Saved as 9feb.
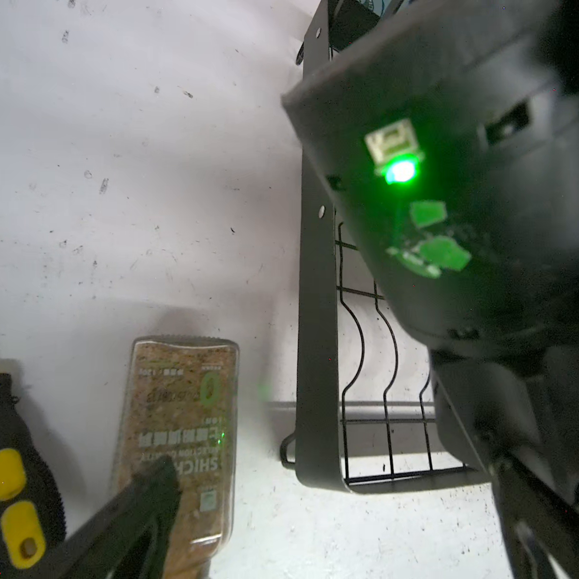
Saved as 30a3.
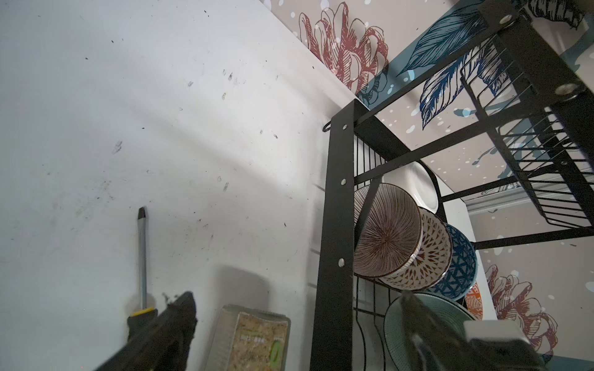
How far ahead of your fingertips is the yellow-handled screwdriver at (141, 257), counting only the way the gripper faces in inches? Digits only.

2.5

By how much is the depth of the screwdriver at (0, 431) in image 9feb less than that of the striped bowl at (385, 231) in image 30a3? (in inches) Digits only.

5.7

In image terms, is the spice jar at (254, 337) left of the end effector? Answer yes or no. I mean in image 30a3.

yes

